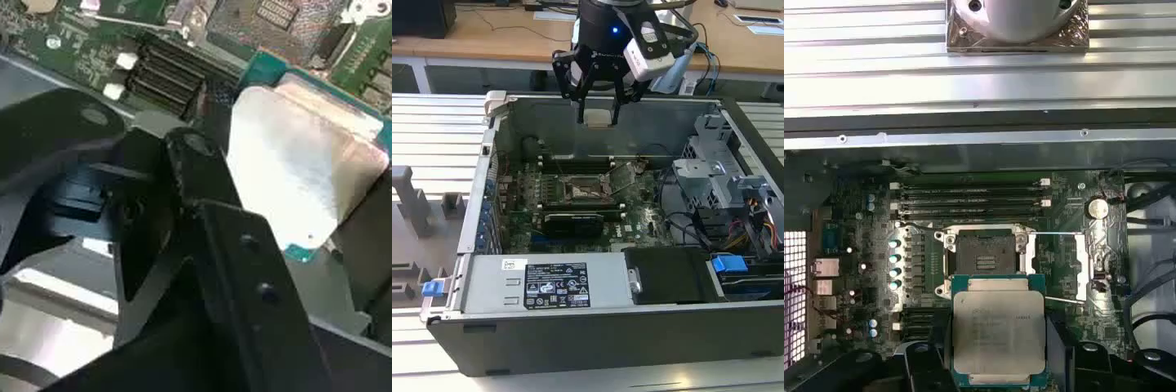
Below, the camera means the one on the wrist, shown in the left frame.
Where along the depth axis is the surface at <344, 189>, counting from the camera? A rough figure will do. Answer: Approximately 146 millimeters
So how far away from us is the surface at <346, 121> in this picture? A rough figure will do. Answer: Approximately 136 millimeters
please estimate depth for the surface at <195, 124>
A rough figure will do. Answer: Approximately 127 millimeters
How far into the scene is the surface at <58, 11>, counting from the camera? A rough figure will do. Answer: Approximately 310 millimeters
